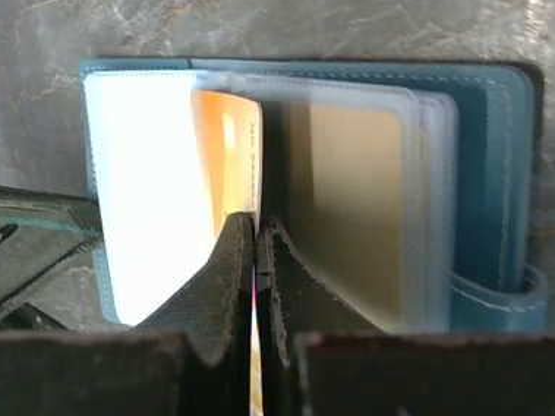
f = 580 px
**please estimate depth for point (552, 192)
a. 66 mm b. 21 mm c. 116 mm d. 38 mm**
c. 116 mm

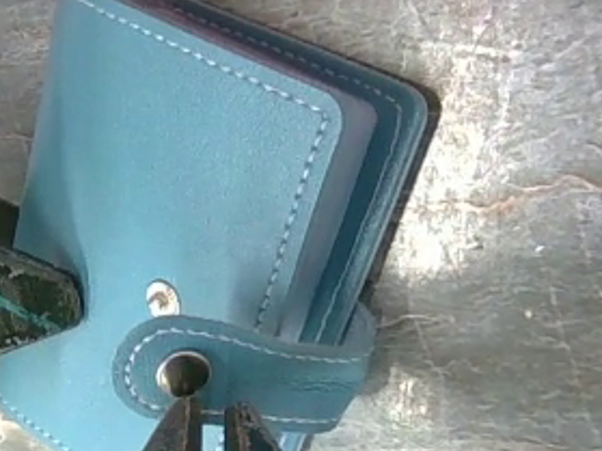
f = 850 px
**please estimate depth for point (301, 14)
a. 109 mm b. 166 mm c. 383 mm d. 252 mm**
b. 166 mm

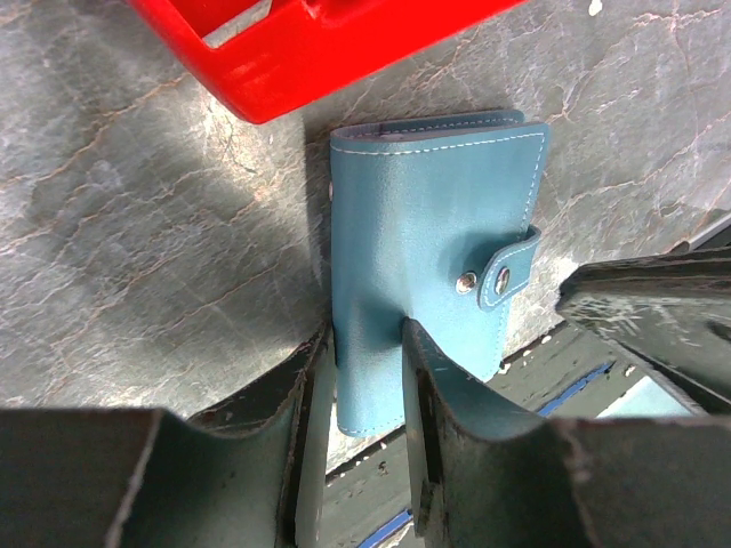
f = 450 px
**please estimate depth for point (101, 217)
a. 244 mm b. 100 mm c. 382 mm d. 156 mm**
b. 100 mm

